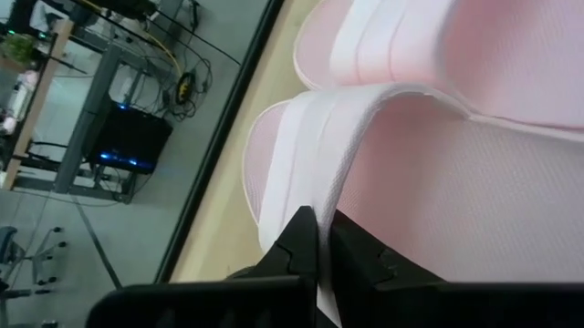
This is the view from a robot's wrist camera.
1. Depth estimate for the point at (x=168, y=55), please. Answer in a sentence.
Its depth is about 8.7 feet.
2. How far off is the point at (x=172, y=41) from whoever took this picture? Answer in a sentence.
That's 9.0 feet.
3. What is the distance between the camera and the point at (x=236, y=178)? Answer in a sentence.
That's 1.6 feet.
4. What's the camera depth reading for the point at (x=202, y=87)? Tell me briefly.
Maybe 7.5 feet.
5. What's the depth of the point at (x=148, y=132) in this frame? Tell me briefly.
Depth: 7.7 feet.
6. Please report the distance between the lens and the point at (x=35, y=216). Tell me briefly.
13.4 feet.
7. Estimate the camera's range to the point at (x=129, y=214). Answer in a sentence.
Its depth is about 8.3 feet.
